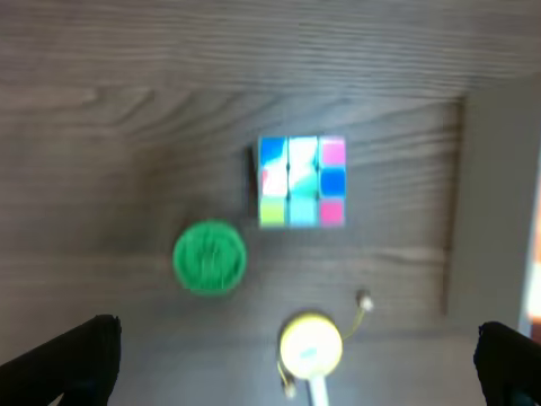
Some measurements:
<question>Camera's view: is leftward or rightward the way to push the colour cube at (302,161) so it ends up touching the green round toy at (210,249)?</question>
<answer>leftward</answer>
<question>If you push the green round toy at (210,249) sideways from its right side, as seen from the camera, does it move away from the gripper or toward the gripper?</question>
<answer>away from the gripper</answer>
